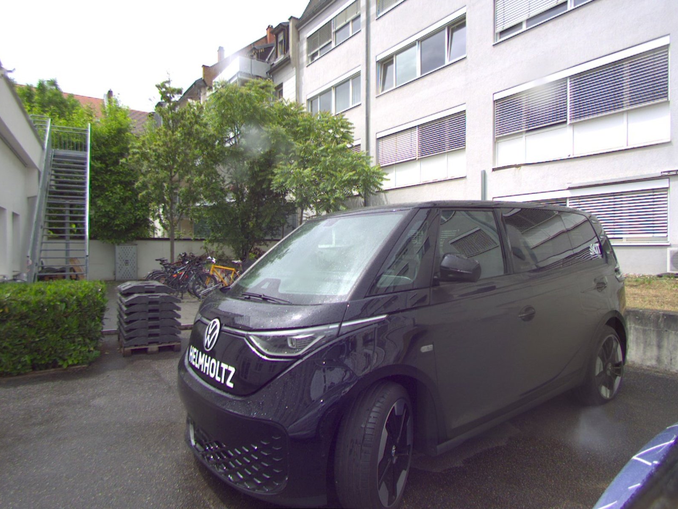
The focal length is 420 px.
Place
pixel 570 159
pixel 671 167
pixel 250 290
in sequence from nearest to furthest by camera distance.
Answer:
pixel 250 290 → pixel 671 167 → pixel 570 159

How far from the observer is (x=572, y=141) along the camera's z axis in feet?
37.8

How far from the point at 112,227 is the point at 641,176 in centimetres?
1723

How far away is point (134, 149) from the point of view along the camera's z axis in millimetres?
12882

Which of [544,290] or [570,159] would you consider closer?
[544,290]

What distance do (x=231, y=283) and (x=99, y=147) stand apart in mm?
16258

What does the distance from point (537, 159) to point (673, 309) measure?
302 inches

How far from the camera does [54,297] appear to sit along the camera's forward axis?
5.01 metres

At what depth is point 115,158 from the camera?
662 inches

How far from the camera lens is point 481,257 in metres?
3.69

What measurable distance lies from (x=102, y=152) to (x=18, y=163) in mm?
7267

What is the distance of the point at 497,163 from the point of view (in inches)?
524

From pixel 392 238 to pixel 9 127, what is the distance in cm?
839

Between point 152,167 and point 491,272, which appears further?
point 152,167

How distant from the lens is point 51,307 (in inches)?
195

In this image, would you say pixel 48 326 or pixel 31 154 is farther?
pixel 31 154

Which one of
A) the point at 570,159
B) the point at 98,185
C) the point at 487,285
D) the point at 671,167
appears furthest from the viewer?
the point at 98,185

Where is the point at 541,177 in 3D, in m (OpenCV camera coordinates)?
(5.56, -2.06, 12.06)

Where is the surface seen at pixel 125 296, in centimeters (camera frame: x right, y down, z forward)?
(-327, 62, 622)

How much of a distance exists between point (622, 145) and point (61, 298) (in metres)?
12.1

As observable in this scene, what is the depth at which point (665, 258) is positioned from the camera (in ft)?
32.6

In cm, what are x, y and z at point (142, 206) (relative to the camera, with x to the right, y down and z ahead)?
(-838, -197, 1731)

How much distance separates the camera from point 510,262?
3207 mm
